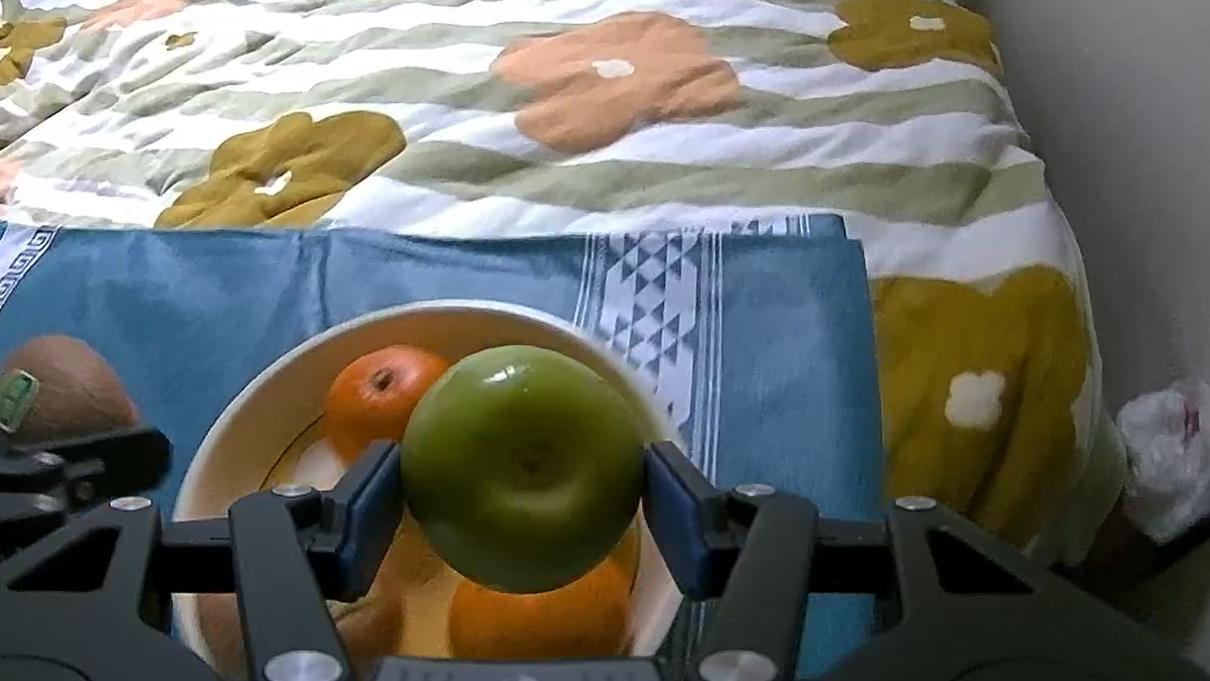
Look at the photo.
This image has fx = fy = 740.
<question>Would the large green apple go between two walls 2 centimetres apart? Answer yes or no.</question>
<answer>No</answer>
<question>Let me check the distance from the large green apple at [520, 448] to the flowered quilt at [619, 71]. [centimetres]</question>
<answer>76.2 centimetres</answer>
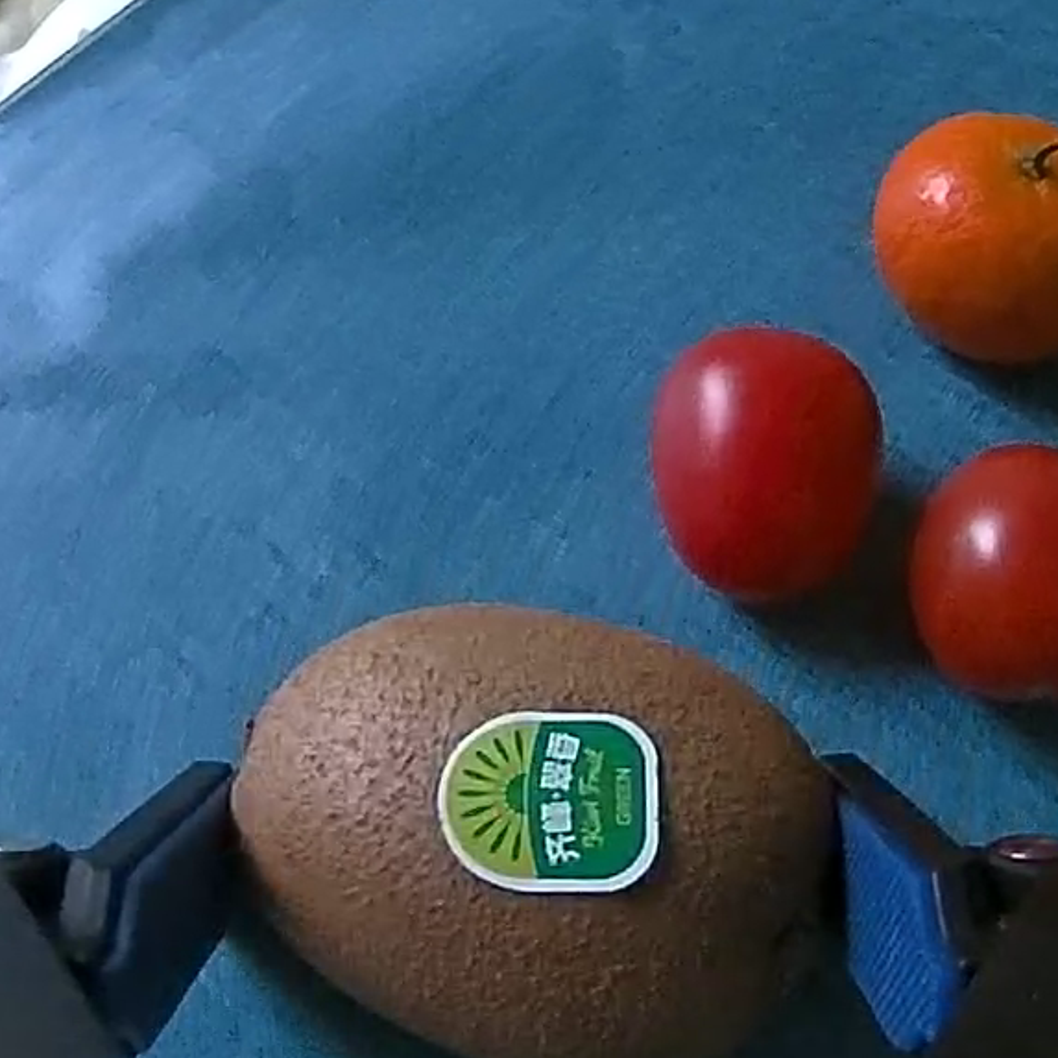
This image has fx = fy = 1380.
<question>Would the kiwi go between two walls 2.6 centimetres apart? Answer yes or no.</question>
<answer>No</answer>
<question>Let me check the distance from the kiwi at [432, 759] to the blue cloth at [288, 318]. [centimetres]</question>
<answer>9.9 centimetres</answer>
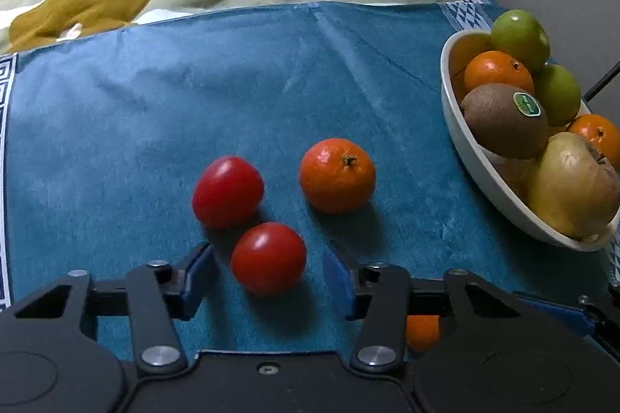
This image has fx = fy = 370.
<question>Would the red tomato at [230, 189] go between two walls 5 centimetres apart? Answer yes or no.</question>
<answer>Yes</answer>
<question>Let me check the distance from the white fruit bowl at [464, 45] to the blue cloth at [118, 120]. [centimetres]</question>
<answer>25.2 centimetres</answer>
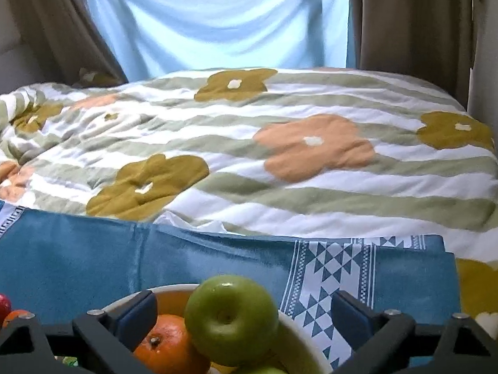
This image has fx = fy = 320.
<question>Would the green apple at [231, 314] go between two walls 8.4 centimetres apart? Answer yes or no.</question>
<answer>Yes</answer>
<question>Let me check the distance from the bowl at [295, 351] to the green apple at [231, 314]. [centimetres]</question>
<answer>5.2 centimetres</answer>
